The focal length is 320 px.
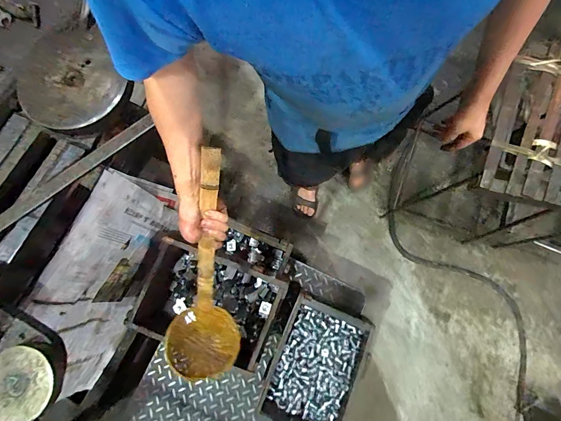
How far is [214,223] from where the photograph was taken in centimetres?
56.0

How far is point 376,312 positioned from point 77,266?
3.426 ft

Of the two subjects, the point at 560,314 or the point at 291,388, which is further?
the point at 560,314

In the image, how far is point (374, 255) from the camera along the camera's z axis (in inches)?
52.07

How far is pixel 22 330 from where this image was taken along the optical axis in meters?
0.497

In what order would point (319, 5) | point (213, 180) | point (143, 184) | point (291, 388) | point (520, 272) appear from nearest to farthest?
point (319, 5)
point (213, 180)
point (143, 184)
point (291, 388)
point (520, 272)

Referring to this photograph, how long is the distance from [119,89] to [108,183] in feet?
0.693

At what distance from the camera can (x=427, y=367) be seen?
1.260 m

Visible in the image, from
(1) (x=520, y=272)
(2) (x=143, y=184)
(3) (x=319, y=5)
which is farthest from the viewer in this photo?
(1) (x=520, y=272)

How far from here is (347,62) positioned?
0.971 feet

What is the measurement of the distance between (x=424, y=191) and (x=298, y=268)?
2.209 ft

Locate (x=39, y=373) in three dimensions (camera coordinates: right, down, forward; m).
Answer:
(-0.323, 0.218, 0.462)

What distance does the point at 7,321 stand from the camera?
501mm

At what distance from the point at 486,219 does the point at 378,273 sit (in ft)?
1.640

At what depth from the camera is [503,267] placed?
1.283 metres

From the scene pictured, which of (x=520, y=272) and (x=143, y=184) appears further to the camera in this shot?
(x=520, y=272)

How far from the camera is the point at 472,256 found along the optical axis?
4.250 feet

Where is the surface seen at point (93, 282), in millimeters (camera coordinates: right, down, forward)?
(-422, 162, 762)

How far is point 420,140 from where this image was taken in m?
1.317

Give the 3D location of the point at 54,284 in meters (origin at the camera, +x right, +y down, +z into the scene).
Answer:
(-0.443, 0.143, 0.662)

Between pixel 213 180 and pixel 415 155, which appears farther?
pixel 415 155

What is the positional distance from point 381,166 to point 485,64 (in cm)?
90.0

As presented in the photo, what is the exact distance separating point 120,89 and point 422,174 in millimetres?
1193
